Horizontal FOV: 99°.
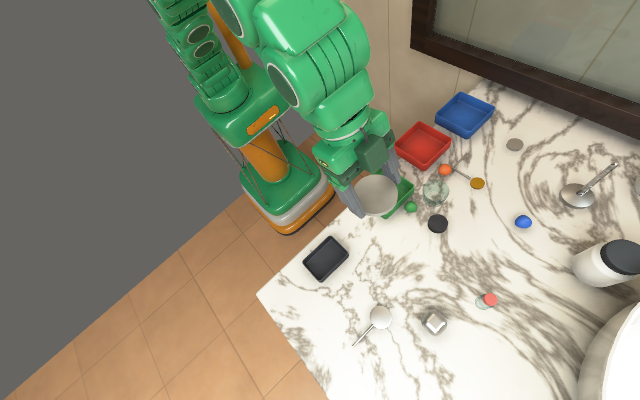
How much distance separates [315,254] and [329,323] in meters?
0.163

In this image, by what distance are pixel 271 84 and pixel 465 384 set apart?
1031mm

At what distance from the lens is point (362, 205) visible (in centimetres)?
42.5

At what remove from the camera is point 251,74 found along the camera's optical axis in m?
1.074

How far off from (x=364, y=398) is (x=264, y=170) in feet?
3.510

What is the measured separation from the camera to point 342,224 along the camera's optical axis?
721 millimetres

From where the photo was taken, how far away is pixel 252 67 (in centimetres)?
109.6

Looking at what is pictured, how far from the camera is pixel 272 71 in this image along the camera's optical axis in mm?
262

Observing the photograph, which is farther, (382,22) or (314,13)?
(382,22)

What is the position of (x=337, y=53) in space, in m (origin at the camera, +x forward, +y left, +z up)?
(0.252, -0.016, 0.134)

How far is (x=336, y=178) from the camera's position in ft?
1.157

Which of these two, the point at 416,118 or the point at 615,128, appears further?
the point at 416,118

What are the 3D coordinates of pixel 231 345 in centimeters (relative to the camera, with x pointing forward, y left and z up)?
(147.0, 47.4, -77.9)

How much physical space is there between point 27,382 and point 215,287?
4.152 ft

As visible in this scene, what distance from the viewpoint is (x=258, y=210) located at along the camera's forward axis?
5.477 feet

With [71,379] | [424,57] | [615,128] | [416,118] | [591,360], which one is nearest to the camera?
[591,360]

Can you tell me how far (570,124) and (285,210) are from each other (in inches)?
45.33

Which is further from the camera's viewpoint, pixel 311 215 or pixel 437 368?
pixel 311 215

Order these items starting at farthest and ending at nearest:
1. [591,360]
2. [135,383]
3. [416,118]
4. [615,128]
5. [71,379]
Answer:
[71,379] > [135,383] > [416,118] > [615,128] > [591,360]

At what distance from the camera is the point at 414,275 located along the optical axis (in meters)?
0.623

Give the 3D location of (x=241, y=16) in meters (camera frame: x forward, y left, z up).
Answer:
(0.232, 0.066, 0.155)

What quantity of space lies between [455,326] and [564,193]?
389mm

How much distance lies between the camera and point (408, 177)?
2.423ft
